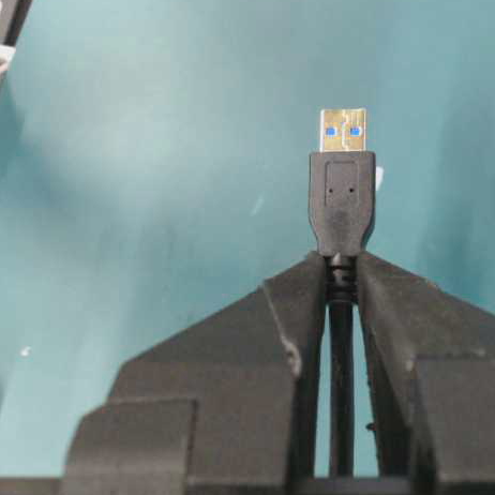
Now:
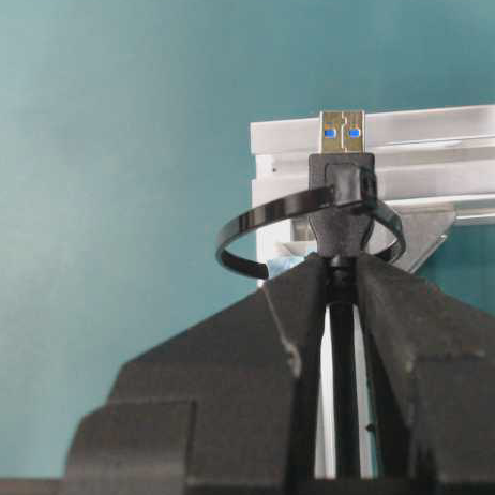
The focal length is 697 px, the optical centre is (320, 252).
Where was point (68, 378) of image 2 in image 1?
[425, 10]
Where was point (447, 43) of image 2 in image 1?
out of view
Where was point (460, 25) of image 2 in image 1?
out of view
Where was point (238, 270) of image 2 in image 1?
out of view
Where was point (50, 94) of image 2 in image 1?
out of view
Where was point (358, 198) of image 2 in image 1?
moved
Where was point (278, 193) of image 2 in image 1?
out of view
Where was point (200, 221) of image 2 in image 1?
out of view
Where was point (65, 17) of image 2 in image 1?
out of view
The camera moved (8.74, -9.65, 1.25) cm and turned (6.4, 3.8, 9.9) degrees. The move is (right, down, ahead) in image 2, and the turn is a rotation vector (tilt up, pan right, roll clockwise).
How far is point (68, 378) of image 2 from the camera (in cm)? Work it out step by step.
In image 1: (425, 10)
Lens distortion: small
Corrected for the turn = (425, 10) rotated by (-6.4, -3.8, -9.9) degrees = (341, 85)
Shift in y = 85 - 378 = -293 px
Pixels from centre = 85 - 252 = -167 px
Depth = (focal length × move down - pixels from centre × move ahead) / shift = (697 × (-9.65) - (-167) × 1.25) / (-293) = (-6726.05 - (-208.75)) / (-293) = -6517.3 / (-293) = 22.2 cm
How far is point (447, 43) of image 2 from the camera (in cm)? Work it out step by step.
In image 1: out of view, so can't triangulate
Depth ≈ 24.2 cm
